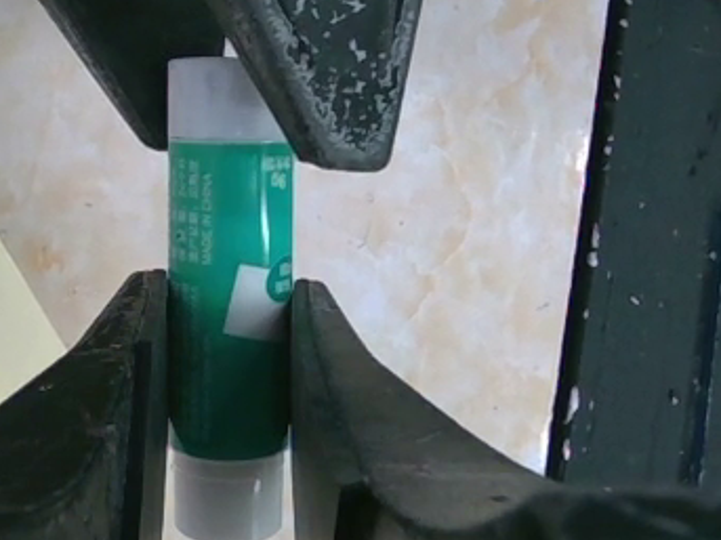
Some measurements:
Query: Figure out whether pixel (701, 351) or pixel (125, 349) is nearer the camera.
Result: pixel (125, 349)
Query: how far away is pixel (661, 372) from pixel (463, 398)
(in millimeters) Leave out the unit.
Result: 91
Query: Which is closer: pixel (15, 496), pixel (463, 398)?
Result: pixel (15, 496)
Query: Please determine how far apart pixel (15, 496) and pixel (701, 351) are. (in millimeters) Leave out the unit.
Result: 382
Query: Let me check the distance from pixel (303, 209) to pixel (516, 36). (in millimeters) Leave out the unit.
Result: 117
